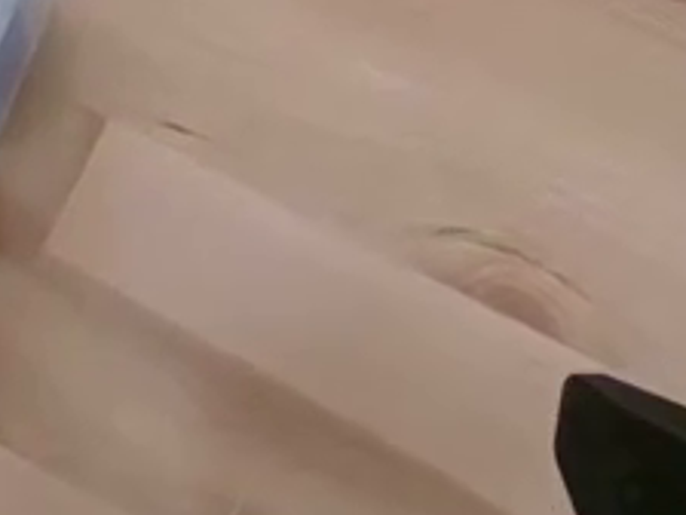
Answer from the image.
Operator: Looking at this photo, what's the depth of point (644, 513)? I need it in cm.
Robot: 10.1 centimeters
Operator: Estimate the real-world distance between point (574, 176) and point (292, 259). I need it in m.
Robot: 0.073 meters
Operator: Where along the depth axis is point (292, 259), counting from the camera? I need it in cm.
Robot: 26.1 centimeters
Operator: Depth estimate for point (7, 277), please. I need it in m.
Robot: 0.261 meters
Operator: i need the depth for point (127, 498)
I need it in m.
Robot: 0.256 meters
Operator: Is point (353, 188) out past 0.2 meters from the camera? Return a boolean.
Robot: true
